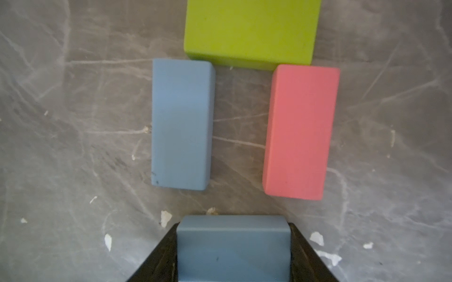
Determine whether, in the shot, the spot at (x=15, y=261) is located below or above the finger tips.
below

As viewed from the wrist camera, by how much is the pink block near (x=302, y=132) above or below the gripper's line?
up: 5.8 centimetres

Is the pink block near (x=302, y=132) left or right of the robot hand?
right

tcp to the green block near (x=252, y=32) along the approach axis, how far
2.2 centimetres

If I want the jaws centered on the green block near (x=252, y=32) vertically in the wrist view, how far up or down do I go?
up: 9.7 centimetres

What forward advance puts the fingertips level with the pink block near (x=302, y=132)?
0.7 centimetres

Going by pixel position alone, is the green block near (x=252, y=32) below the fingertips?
no

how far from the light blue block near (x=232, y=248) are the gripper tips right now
1.7 centimetres

